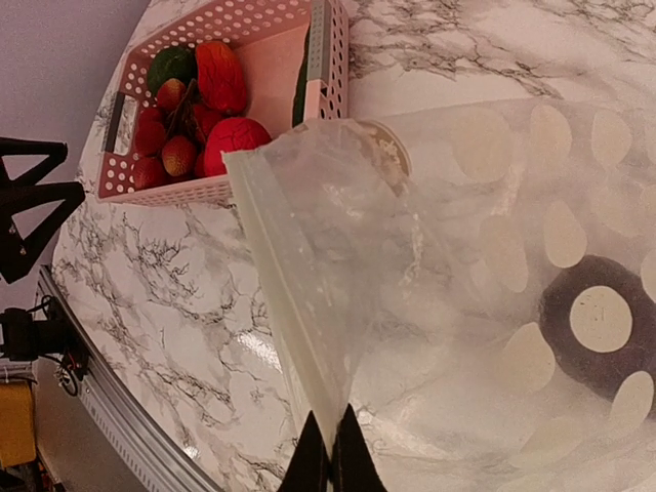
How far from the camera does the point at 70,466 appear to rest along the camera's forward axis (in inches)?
21.09

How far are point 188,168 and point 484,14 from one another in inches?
12.55

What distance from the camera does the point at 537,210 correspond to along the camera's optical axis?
0.723ft

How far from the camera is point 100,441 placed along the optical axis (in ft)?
1.519

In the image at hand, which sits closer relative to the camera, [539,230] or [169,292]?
[539,230]

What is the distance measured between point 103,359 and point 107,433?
13.1cm

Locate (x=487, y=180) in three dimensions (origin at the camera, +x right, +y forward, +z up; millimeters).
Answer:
(124, 239, 46)

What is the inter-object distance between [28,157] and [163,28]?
1.482 ft

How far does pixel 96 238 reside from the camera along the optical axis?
0.495 meters

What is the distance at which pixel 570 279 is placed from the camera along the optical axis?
0.204 metres

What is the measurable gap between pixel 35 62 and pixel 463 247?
0.770 meters

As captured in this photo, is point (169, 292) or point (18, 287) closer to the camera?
point (169, 292)

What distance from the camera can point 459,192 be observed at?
0.815ft

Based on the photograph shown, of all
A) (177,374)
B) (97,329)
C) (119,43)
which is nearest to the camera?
(177,374)

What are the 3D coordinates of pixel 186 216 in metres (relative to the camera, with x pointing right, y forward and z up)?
(-0.154, 0.389, 0.030)

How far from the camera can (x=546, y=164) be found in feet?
0.716

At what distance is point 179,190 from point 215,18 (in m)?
0.203

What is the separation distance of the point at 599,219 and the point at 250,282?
30.2 centimetres

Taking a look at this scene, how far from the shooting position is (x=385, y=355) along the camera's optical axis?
0.866ft

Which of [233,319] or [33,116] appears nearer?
[233,319]

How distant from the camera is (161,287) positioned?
15.74 inches

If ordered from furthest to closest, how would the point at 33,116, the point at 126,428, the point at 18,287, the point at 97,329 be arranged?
the point at 18,287, the point at 33,116, the point at 97,329, the point at 126,428

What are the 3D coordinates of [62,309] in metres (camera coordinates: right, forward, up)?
(-0.490, 0.542, -0.125)
